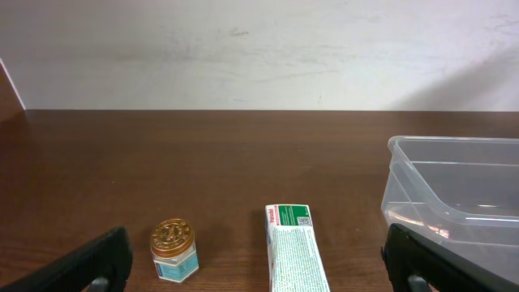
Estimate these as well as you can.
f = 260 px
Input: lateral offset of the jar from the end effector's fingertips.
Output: The lateral shift required before the jaws line up with the jar is 7.7 cm left.
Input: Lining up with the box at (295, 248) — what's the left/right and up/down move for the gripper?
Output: Getting the TCP in line with the box takes 3.5 cm right and 13.0 cm down.
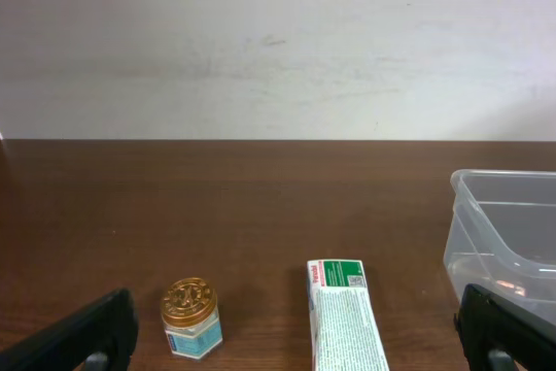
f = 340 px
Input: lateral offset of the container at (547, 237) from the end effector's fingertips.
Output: The lateral shift required before the jaws line up with the container at (547, 237) is 25.3 cm right.
